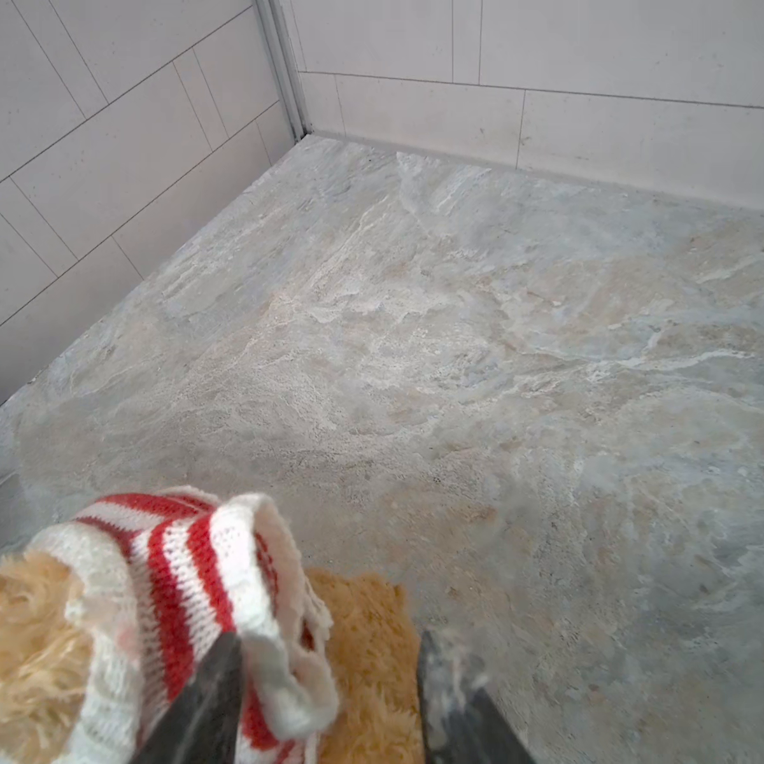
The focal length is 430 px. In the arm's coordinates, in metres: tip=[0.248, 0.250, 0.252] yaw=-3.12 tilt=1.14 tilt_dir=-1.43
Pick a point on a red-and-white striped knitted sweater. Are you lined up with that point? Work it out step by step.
Red-and-white striped knitted sweater: pixel (185, 566)
Where the gripper would land if lowered vertically: (413, 727)
Gap right in the image ≈ -0.030 m
Gap up in the image ≈ 0.019 m
Image right, in the arm's axes = (cos(yaw), sin(yaw)) = (cos(-3.12), sin(-3.12)) = (-1.000, -0.022)
Image up, in the arm's axes = (-sin(yaw), cos(yaw)) = (0.022, -1.000)
Move = gap right * image right + gap up * image up = -0.030 * (-1.000, -0.022) + 0.019 * (0.022, -1.000) = (0.030, -0.018) m
Target = tip + move = (0.248, 0.250) + (0.030, -0.018) = (0.278, 0.232) m
Distance to move = sqrt(0.030^2 + (-0.018)^2) = 0.035 m
Lined up (within 0.02 m)? 0.035 >= 0.02, so no
